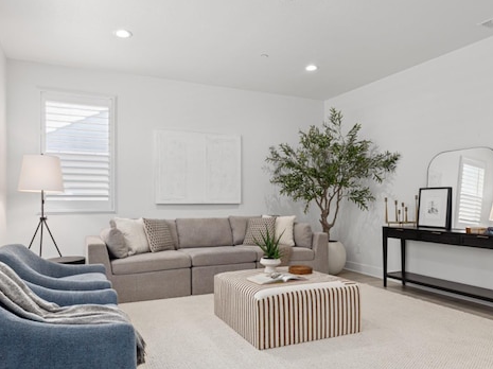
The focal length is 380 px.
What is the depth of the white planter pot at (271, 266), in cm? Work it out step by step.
Opposite edges: (259, 262), (281, 262)
Real span: about 17.6 cm
Apparent span = 281 - 259 = 22 px
Depth = focal length * real span / apparent span = 380 * 17.6 / 22 = 304.0 cm
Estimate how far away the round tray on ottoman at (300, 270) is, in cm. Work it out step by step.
Opposite edges: (288, 270), (312, 270)
Real span: about 20.9 cm
Apparent span = 312 - 288 = 24 px
Depth = focal length * real span / apparent span = 380 * 20.9 / 24 = 330.9 cm
